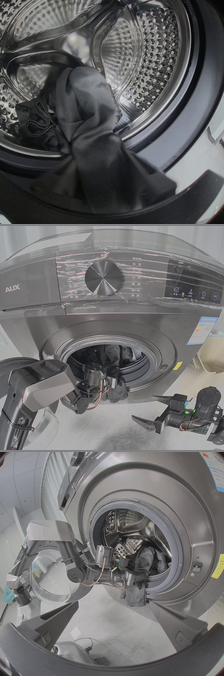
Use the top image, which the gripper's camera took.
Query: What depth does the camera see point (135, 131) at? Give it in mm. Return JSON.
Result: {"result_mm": 128}
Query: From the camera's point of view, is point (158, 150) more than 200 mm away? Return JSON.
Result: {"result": false}
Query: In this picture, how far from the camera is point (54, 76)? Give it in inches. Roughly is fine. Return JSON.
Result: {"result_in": 7}
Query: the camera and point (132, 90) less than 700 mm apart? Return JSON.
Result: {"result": true}
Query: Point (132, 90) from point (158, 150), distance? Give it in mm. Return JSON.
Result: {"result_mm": 244}
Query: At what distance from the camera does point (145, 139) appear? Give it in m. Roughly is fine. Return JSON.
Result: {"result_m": 0.11}
